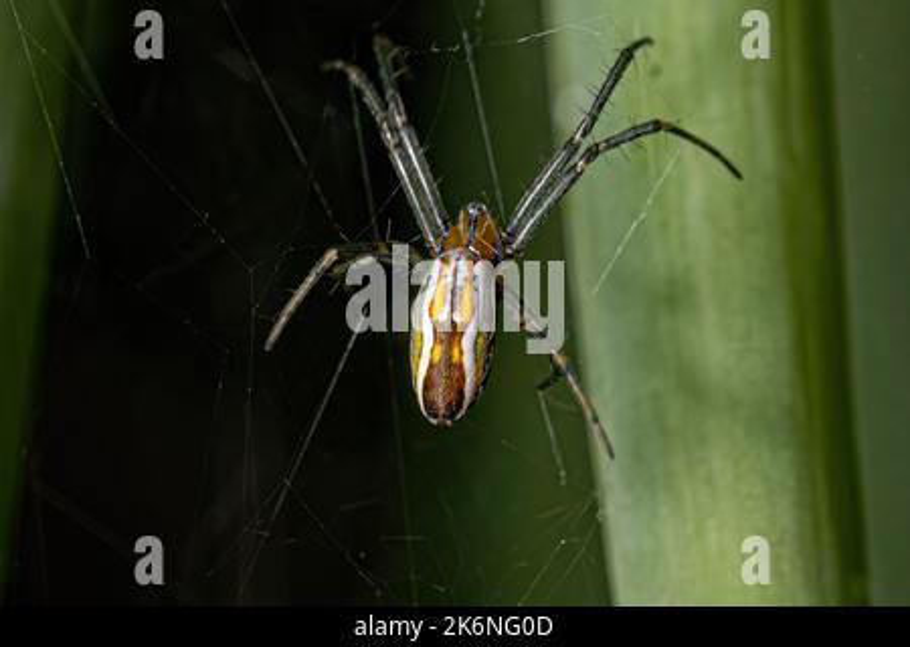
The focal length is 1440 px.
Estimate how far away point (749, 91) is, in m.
0.064
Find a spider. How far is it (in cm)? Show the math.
Position in the image: (472, 243)
Endpoints: (419, 405), (638, 41)
Apparent span = sqrt((638 - 419)^2 + (405 - 41)^2) = 425 px
Physical span: about 2.3 cm
Depth = focal length * physical span / apparent span = 1440 * 2.3 / 425 = 7.8 cm
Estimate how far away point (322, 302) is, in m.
0.085
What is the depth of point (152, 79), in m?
0.083
